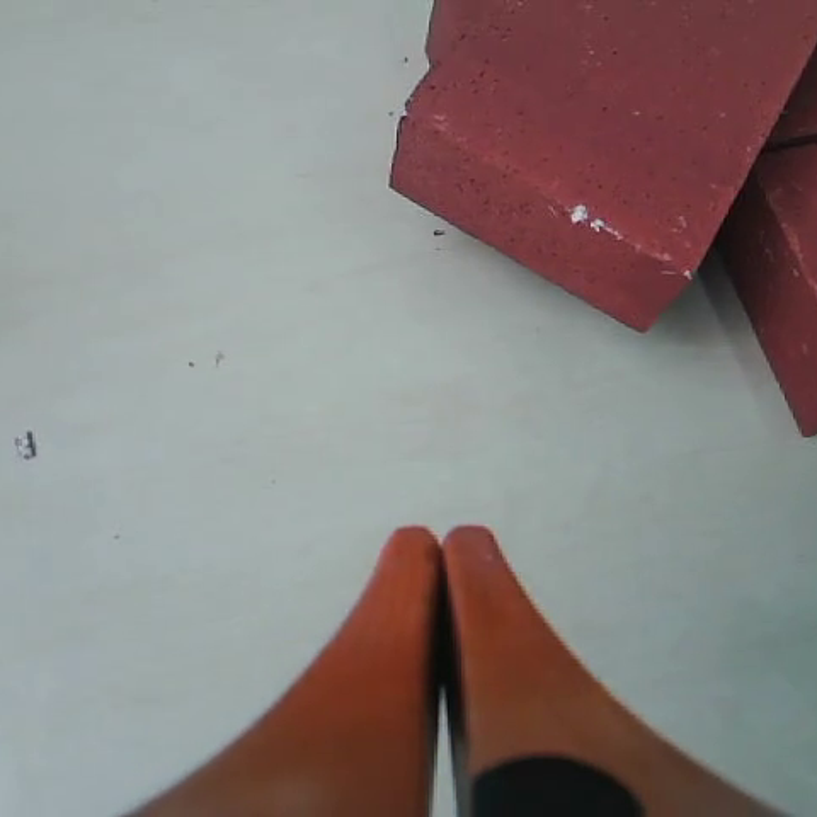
What's the straight-line gap from fingertip to the tilted brick at 605,137? Use mm.
237 mm
